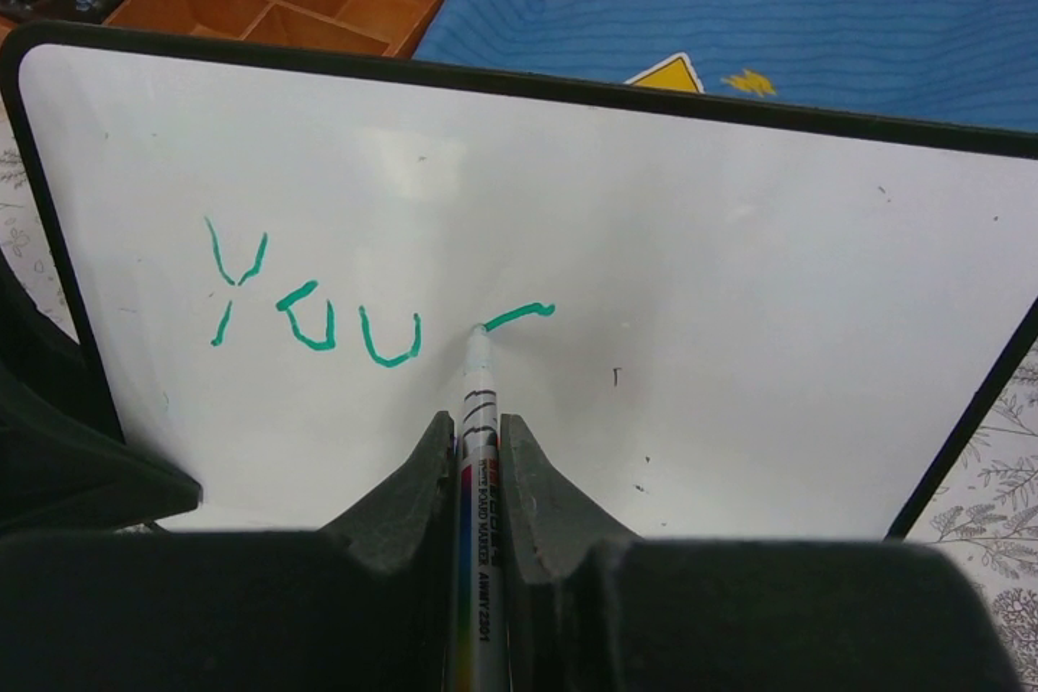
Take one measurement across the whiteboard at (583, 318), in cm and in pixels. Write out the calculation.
Actual span ≈ 29.1 cm
Edges: (60, 272), (999, 356)
Span in pixels = √((999 − 60)² + (356 − 272)²) = 943 px
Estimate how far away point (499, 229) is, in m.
0.18
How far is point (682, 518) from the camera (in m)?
0.22
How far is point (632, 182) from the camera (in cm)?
16.3
